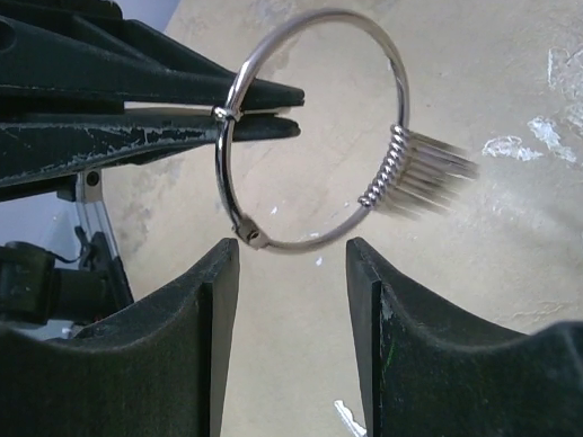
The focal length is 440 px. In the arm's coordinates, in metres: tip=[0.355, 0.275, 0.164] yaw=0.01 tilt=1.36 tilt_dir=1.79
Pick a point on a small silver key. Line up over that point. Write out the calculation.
Small silver key: pixel (352, 426)
Going straight down, the gripper lands at: (477, 297)
Gap right in the image ≈ -0.095 m
Gap up in the image ≈ -0.071 m
Image right, in the arm's axes = (cos(yaw), sin(yaw)) = (cos(0.01), sin(0.01)) = (1.000, 0.010)
Image up, in the arm's axes = (-sin(yaw), cos(yaw)) = (-0.010, 1.000)
Move = gap right * image right + gap up * image up = -0.095 * (1.000, 0.010) + (-0.071) * (-0.010, 1.000) = (-0.094, -0.072) m
New position = tip + move = (0.355, 0.275) + (-0.094, -0.072) = (0.261, 0.203) m
Distance to move = sqrt((-0.094)^2 + (-0.072)^2) = 0.118 m
Already lined up (within 0.02 m)? 0.118 >= 0.02, so no
